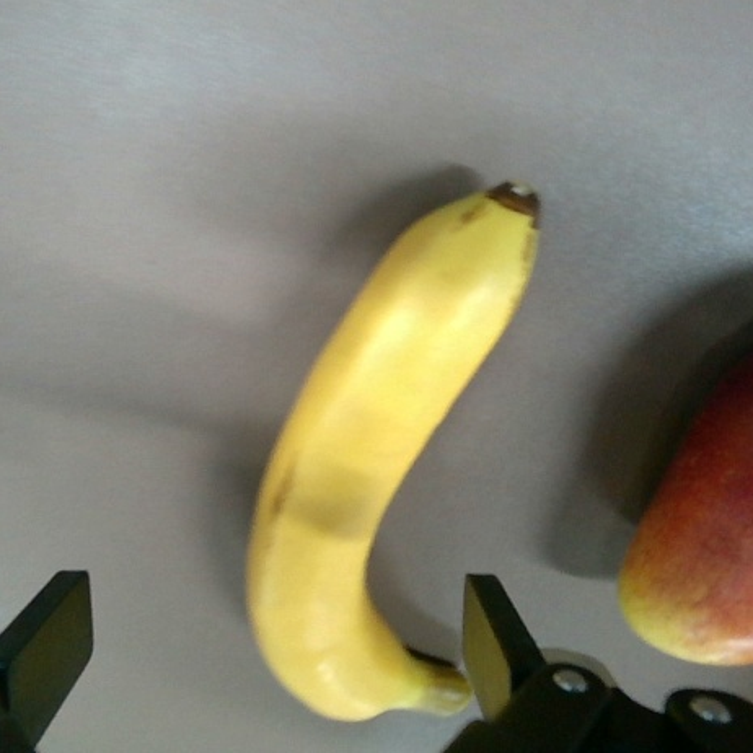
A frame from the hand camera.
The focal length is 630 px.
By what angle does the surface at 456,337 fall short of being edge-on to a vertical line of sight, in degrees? 79 degrees.
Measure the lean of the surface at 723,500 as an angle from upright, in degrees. 25 degrees.
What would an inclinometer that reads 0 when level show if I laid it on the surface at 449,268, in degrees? 27 degrees.
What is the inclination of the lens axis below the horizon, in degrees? 67 degrees.
